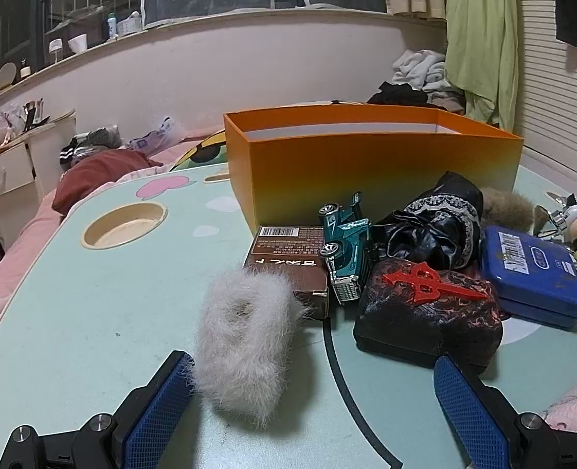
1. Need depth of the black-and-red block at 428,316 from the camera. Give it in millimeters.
105 millimeters.
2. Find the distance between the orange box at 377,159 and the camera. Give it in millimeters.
187 millimeters.
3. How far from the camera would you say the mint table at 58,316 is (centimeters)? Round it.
15 centimeters.
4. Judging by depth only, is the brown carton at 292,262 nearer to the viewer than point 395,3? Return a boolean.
True
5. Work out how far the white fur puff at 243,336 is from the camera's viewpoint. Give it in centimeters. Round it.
10 centimeters.
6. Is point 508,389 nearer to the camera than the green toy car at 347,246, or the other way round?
Point 508,389.
